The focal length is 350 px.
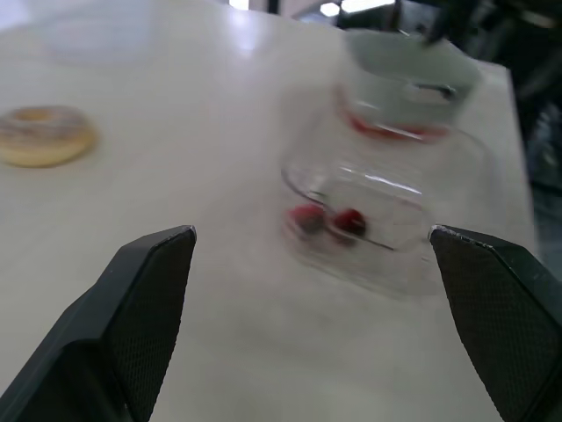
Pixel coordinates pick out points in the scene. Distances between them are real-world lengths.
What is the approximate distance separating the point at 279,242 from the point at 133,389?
0.22 metres

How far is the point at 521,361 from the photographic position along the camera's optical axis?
0.208 feet

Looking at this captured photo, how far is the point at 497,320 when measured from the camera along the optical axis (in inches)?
2.74

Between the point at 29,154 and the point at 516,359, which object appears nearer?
the point at 516,359

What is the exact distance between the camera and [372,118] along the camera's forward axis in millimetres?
404

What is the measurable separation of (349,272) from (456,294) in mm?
183

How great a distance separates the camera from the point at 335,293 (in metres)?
0.26

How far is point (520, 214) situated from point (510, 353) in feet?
1.10

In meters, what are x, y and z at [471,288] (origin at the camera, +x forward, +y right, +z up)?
(0.079, 0.044, -0.018)

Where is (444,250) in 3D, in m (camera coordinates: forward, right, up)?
(0.093, 0.044, -0.010)

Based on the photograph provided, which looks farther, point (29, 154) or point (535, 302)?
point (29, 154)

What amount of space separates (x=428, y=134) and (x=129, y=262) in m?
0.42

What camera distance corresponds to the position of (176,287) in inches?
3.26

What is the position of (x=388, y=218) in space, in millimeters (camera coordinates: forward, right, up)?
(314, 97, -6)

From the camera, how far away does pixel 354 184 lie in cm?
34.4

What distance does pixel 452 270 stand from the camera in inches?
3.49

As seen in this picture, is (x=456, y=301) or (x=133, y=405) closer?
(x=133, y=405)

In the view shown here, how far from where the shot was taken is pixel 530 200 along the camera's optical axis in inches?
14.11

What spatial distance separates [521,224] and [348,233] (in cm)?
18.3

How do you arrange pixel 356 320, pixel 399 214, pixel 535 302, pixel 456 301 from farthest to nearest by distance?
pixel 399 214 > pixel 356 320 > pixel 456 301 > pixel 535 302

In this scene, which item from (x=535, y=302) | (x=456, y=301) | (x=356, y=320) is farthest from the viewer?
(x=356, y=320)

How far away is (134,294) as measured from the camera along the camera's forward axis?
0.06 m

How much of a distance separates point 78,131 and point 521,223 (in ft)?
1.47
